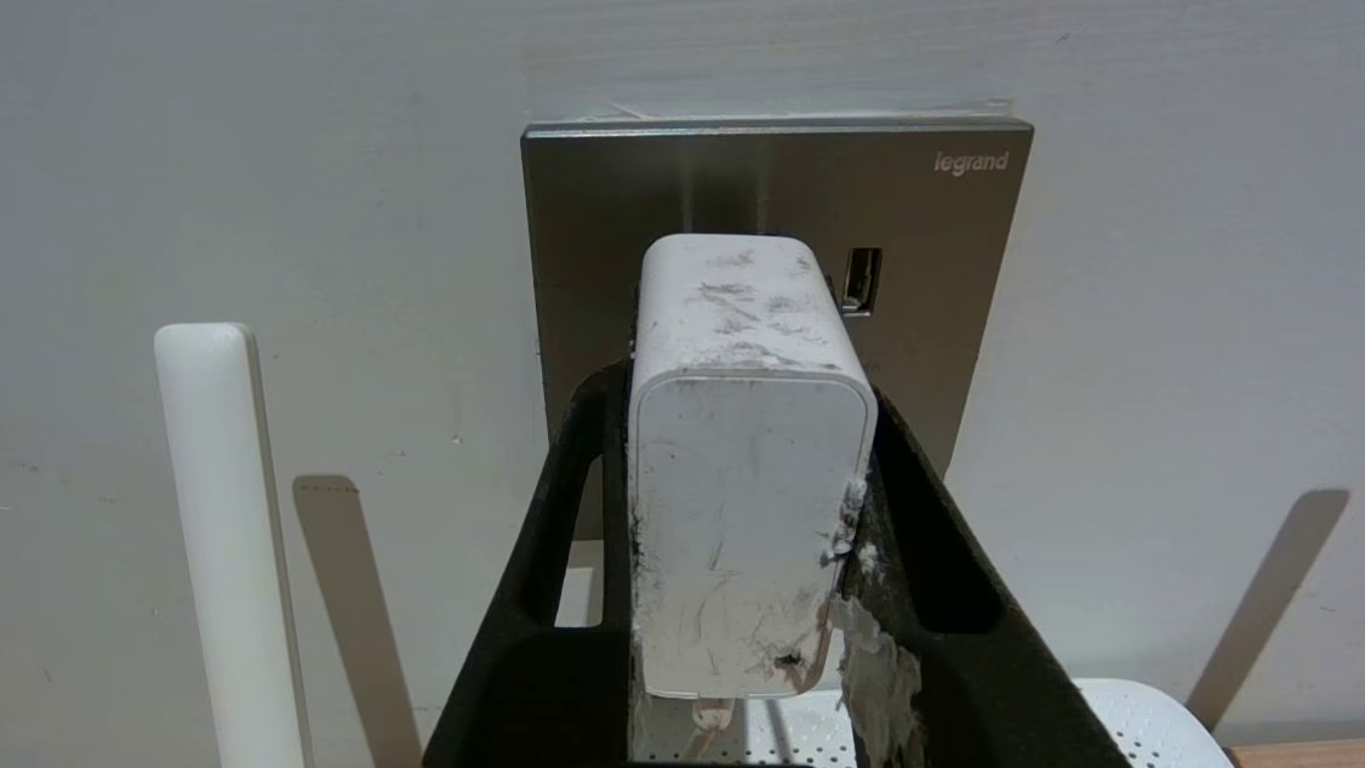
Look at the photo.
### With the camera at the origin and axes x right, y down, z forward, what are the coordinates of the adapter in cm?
[1.1, 0.5, 10.2]

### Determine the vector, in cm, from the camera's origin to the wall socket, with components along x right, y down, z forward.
[2.1, -4.2, 14.0]

